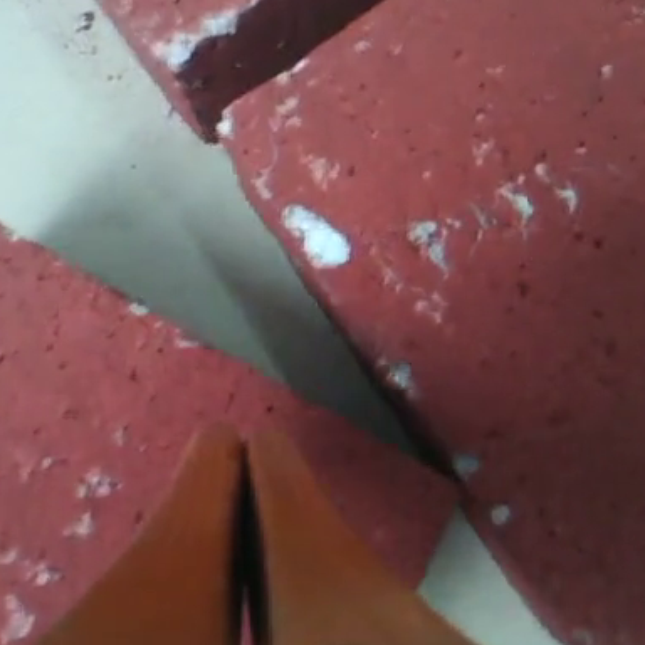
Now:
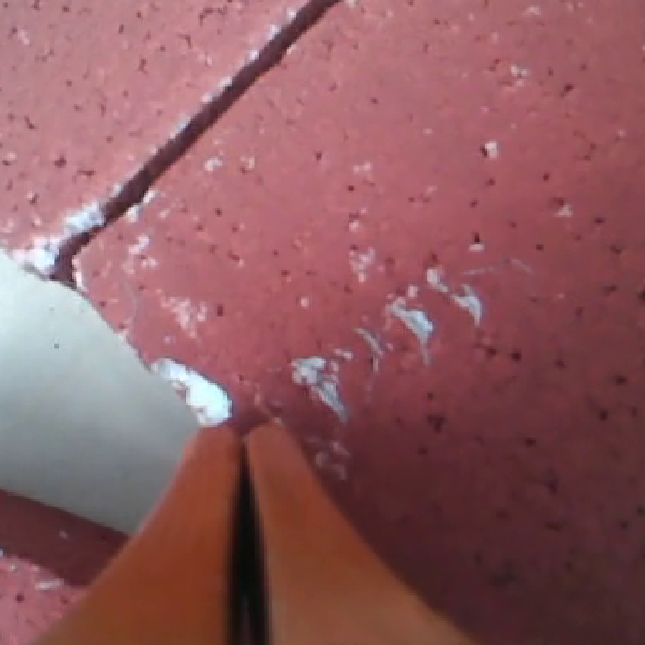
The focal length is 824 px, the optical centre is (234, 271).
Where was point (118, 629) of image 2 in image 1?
on the gripper
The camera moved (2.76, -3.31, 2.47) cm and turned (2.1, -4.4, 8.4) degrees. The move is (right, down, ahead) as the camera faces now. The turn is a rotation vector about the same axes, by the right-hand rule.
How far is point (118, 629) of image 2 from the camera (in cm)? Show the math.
Match in image 1: it moves with the camera, so can't triangulate
Estimated depth ~ 6.9 cm
